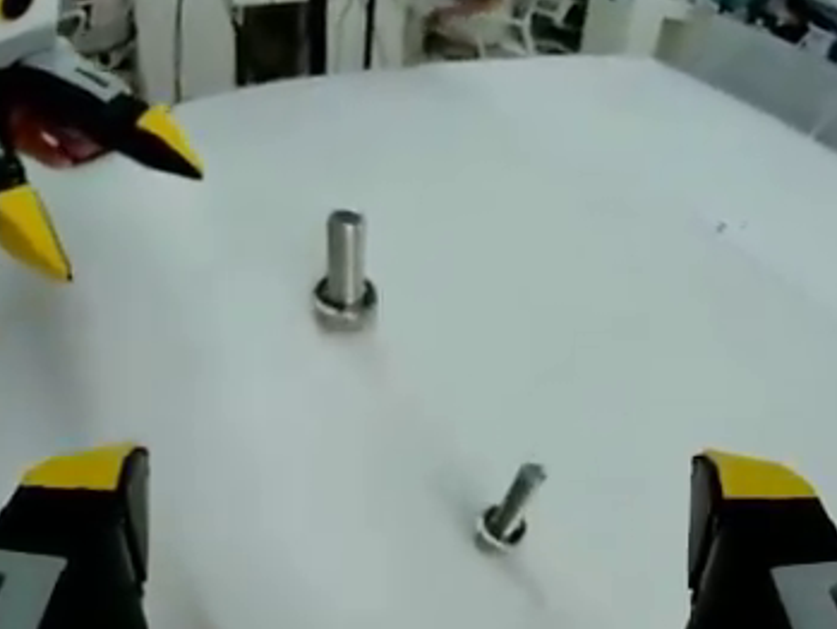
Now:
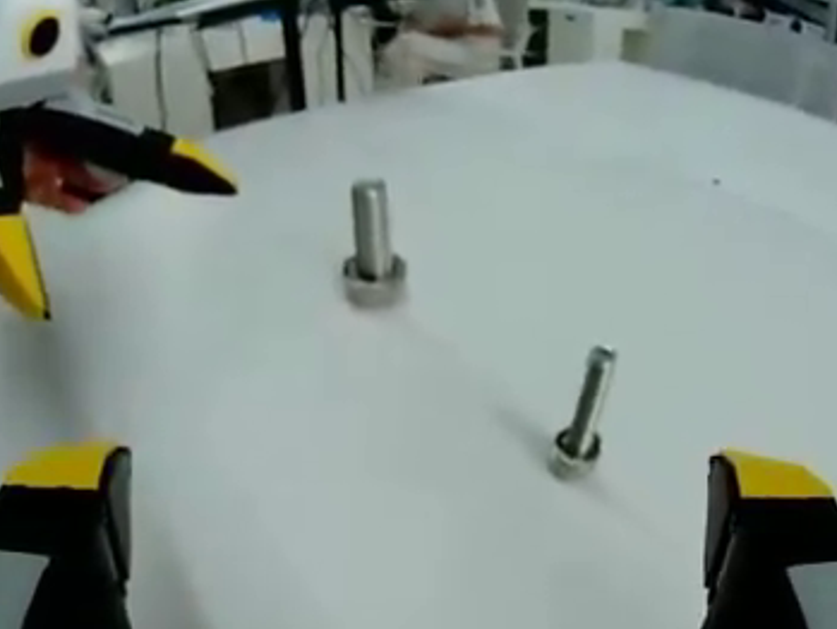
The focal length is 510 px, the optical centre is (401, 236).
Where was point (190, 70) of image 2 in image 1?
[214, 9]
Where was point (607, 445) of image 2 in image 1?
[530, 533]
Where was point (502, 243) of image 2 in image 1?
[483, 273]
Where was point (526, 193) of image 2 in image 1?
[521, 213]
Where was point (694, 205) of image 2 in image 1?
[692, 252]
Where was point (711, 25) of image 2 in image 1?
[750, 39]
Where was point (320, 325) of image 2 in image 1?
[284, 344]
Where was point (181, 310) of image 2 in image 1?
[154, 305]
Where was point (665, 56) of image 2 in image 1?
[700, 56]
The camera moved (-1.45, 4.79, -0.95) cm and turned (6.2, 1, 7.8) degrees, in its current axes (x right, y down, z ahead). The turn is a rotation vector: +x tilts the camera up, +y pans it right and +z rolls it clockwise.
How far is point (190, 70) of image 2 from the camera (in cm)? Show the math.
In image 1: (214, 9)
Lens distortion: too large to triangulate
Depth ≈ 177.3 cm
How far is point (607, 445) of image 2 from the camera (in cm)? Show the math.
In image 1: (530, 533)
Lens distortion: too large to triangulate
Depth ≈ 18.7 cm
